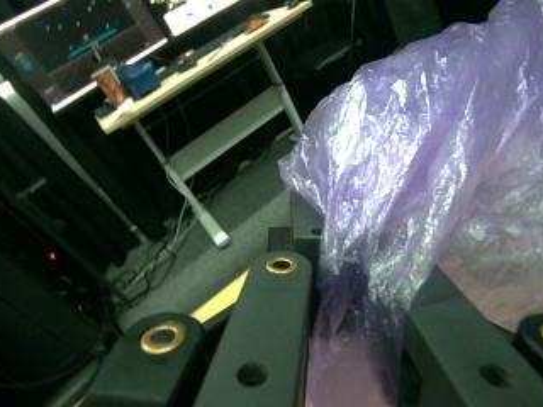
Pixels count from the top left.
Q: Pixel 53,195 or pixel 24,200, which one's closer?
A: pixel 24,200
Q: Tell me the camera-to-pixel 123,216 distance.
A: 2.07 m
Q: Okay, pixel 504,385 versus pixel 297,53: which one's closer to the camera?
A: pixel 504,385
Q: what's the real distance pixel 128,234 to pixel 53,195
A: 0.42 m
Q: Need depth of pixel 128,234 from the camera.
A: 2.11 m
